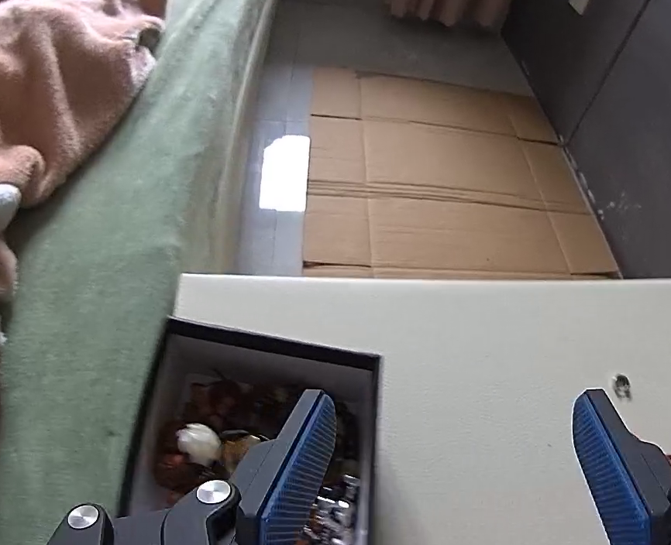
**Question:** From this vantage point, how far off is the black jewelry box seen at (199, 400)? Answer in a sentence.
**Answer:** The picture puts the black jewelry box seen at (199, 400) at a depth of 216mm.

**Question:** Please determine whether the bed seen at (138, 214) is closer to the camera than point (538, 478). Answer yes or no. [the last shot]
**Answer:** No.

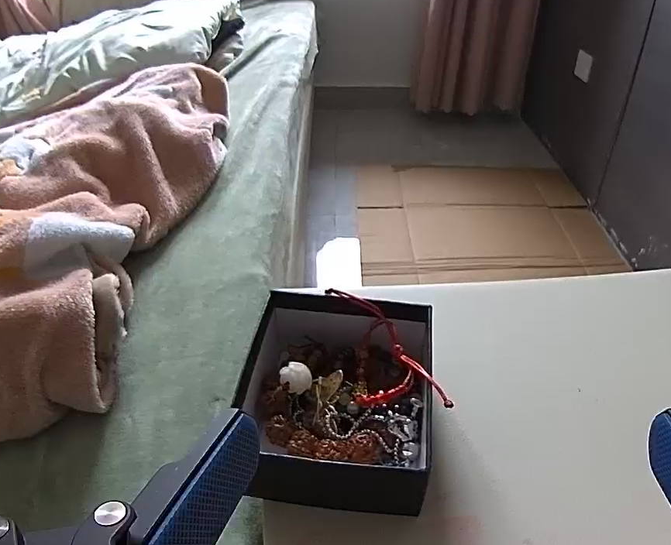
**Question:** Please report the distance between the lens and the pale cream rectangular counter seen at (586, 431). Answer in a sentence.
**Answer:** The pale cream rectangular counter seen at (586, 431) sits 268mm from the camera.

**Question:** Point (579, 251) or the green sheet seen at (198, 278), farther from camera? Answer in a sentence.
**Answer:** Checking point (579, 251) against the green sheet seen at (198, 278), the farther from the camera turns out to be point (579, 251).

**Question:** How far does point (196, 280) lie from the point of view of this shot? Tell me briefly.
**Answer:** The range from the camera to point (196, 280) is 396mm.

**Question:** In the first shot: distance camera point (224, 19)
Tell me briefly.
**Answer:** From the lens, point (224, 19) is about 516mm away.

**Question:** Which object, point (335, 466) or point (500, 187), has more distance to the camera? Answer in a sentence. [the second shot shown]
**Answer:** Of point (335, 466) and point (500, 187), the one farther from the camera is point (500, 187).

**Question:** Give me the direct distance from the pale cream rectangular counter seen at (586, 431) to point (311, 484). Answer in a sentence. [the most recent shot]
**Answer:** Taking depth into account, the pale cream rectangular counter seen at (586, 431) and point (311, 484) are 181mm apart.

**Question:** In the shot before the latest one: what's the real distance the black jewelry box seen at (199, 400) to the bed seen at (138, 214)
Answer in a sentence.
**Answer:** Between the black jewelry box seen at (199, 400) and the bed seen at (138, 214), the distance is 161mm.

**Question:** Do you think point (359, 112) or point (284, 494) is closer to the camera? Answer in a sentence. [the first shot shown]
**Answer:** Checking point (359, 112) against point (284, 494), the one with less depth is point (284, 494).

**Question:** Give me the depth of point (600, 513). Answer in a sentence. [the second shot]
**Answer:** By my estimate, point (600, 513) is 224mm from the camera.

